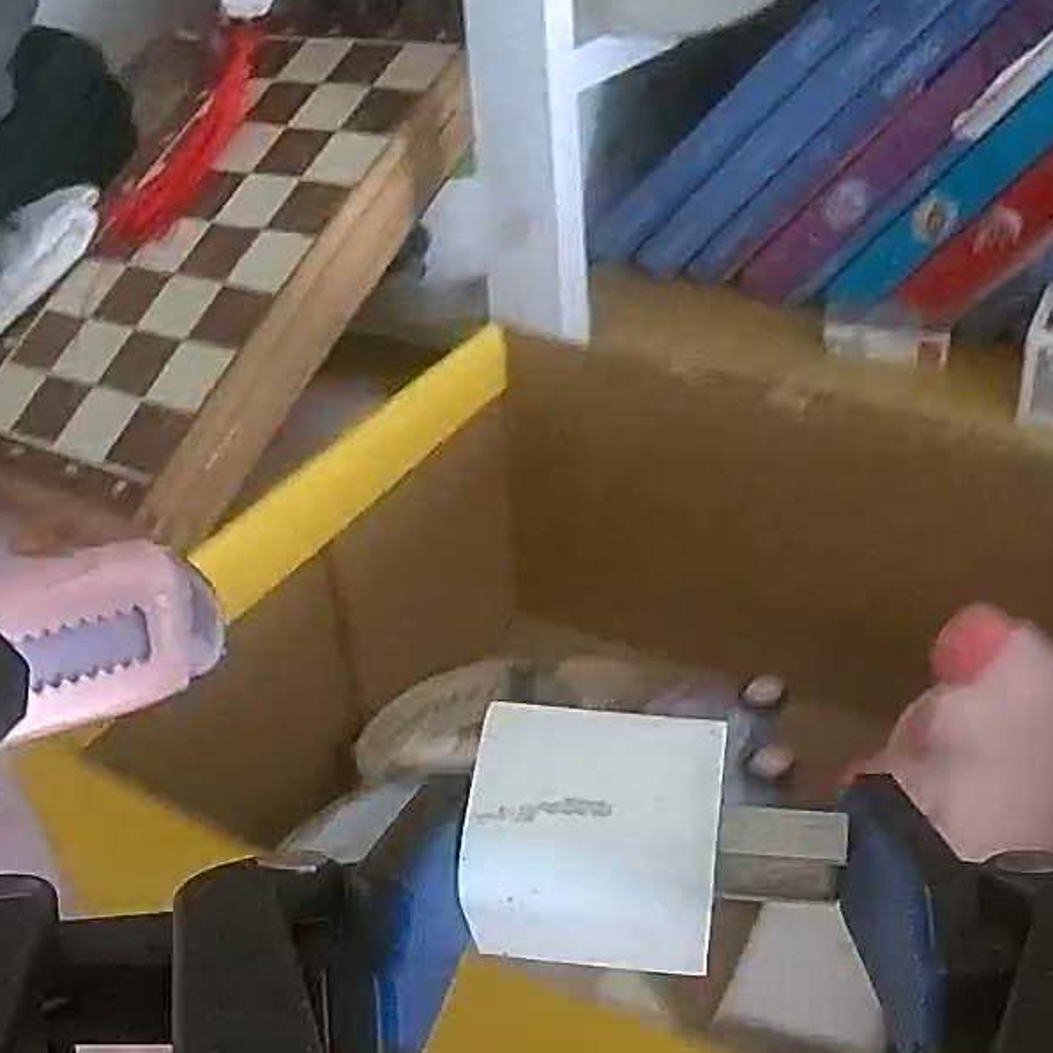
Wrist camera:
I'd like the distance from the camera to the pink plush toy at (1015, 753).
30.9 cm
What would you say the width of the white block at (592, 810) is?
2.6 cm
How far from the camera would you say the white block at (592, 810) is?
13.0 cm
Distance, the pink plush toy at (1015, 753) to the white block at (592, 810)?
20.5 cm
